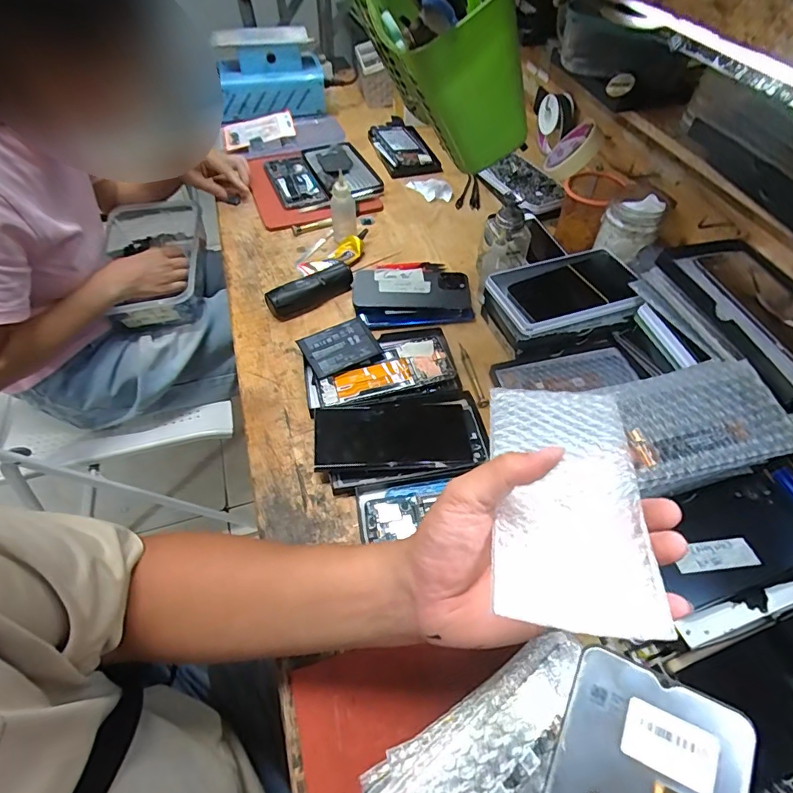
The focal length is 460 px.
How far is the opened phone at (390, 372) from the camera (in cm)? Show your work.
Opposite edges: (305, 383), (451, 355)
True size parallel to the image plane: about 17.7 cm
Size in pixels = sqrt((451 - 305)^2 + (383 - 355)^2) = 149 px
Distance from the camera = focal length * true size / size in pixels = 460 * 17.7 / 149 = 54.6 cm
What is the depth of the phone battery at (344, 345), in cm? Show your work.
Opposite edges: (306, 362), (373, 336)
True size parallel to the image plane: about 8.8 cm
Size in pixels = sqrt((373 - 306)^2 + (362 - 336)^2) = 72 px
Distance from the camera = focal length * true size / size in pixels = 460 * 8.8 / 72 = 56.2 cm
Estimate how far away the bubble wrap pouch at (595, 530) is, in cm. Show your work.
Opposite edges: (582, 391), (582, 634)
True size parallel to the image plane: about 14.9 cm
Size in pixels = 634 - 391 = 243 px
Distance from the camera = focal length * true size / size in pixels = 460 * 14.9 / 243 = 28.2 cm
